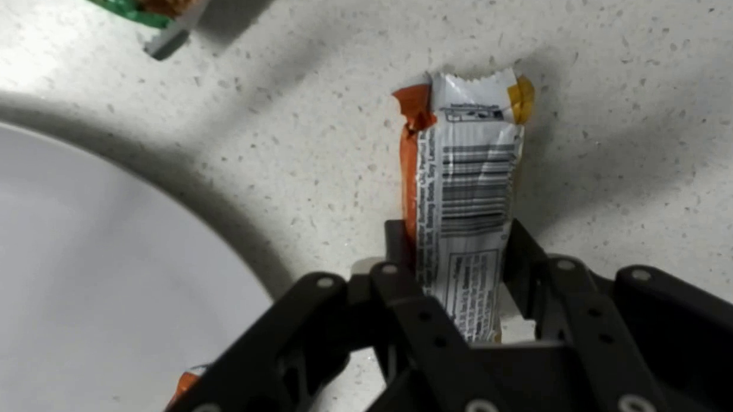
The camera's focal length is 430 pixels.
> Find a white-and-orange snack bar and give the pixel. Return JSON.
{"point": [465, 194]}
